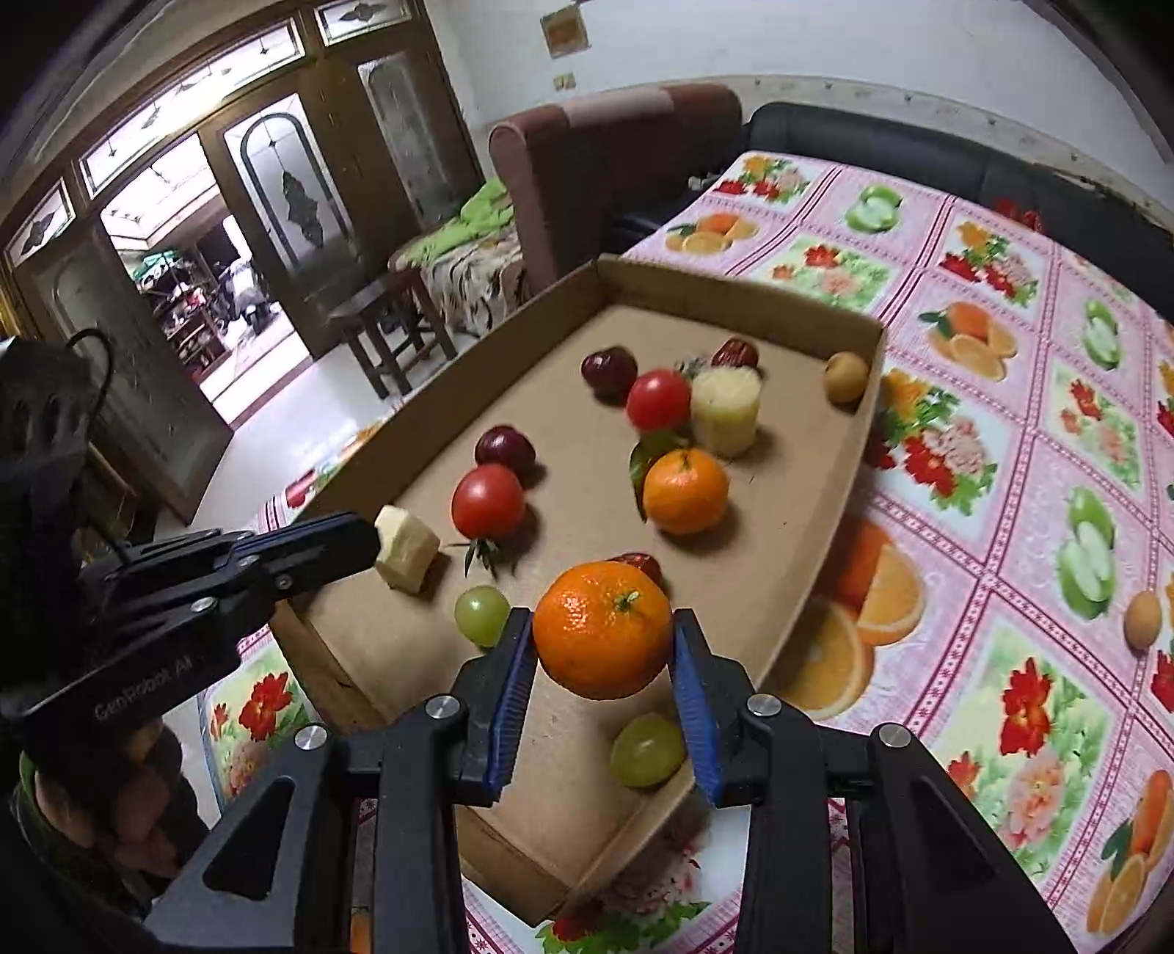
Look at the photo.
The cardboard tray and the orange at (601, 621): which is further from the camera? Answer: cardboard tray
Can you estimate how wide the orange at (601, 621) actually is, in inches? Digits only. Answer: 1.4
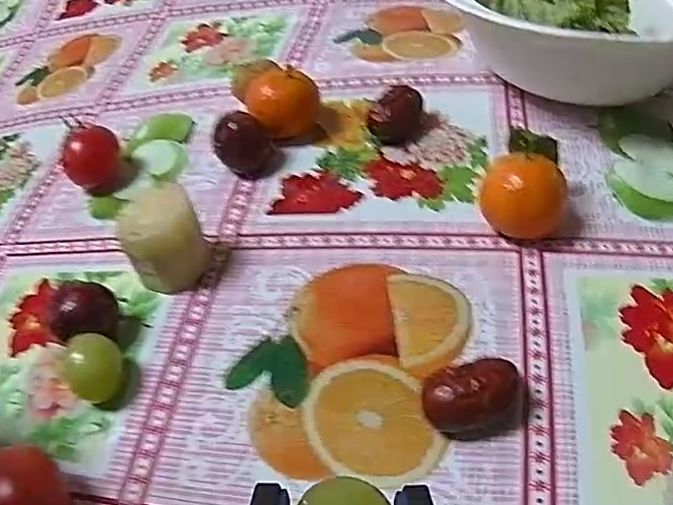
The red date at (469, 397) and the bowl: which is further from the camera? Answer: bowl
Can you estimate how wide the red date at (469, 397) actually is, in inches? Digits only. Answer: 0.8
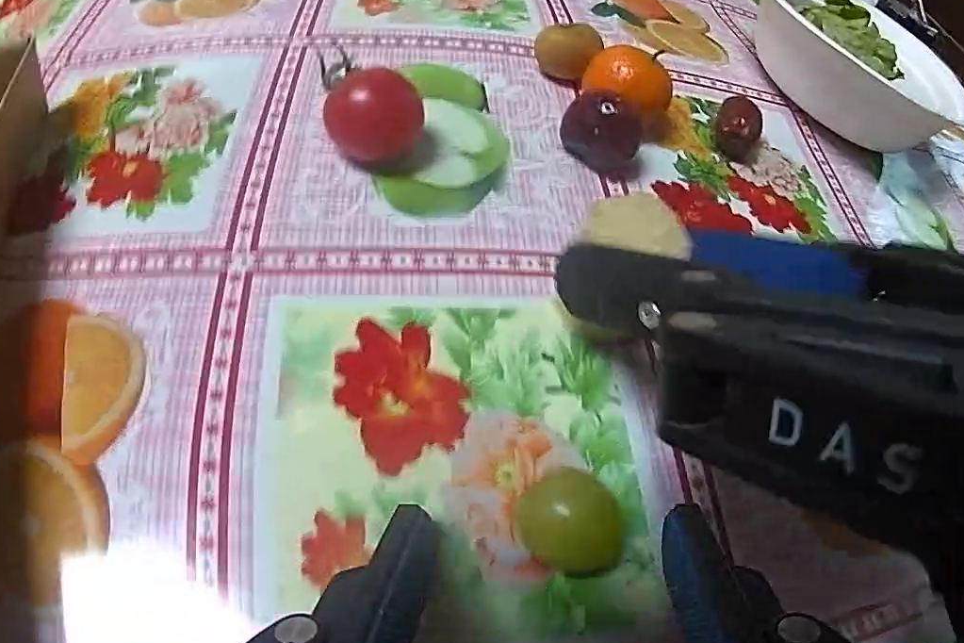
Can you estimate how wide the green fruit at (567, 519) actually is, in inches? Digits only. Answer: 0.9
